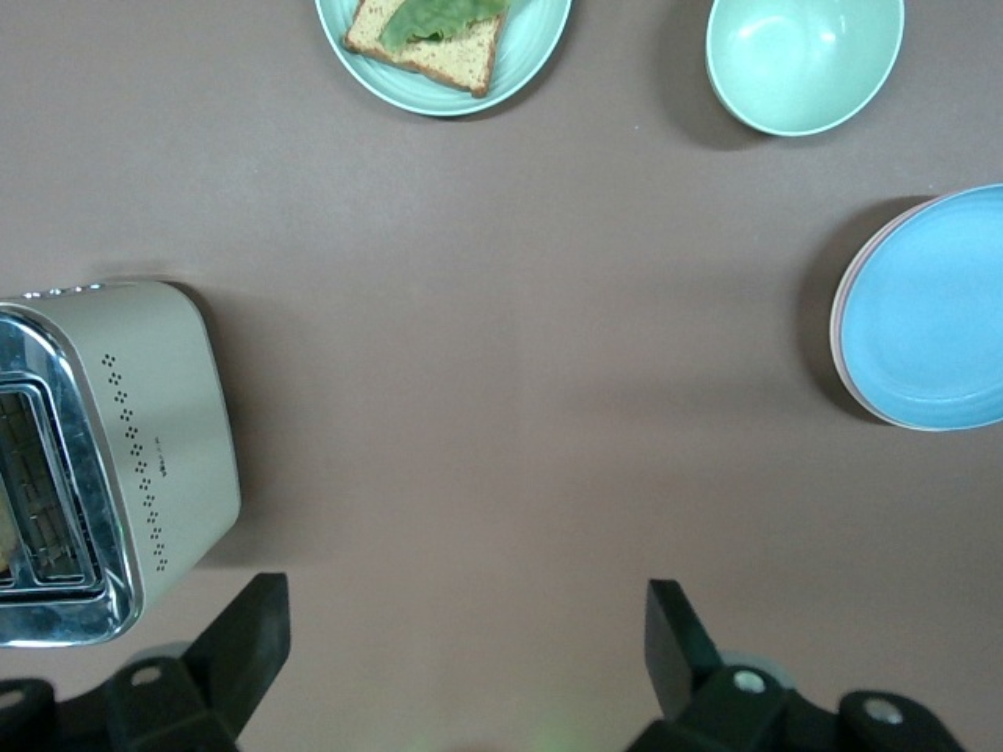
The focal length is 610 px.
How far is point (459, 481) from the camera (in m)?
0.578
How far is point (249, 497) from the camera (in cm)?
59.4
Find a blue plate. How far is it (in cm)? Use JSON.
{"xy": [917, 312], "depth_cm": 50.4}
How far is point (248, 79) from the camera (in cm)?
49.9
